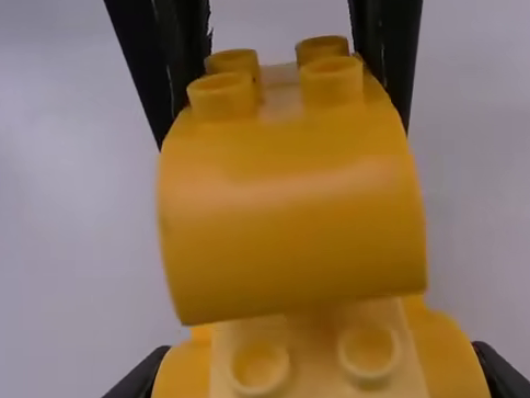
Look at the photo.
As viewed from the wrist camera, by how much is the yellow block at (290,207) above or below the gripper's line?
0.050 m up
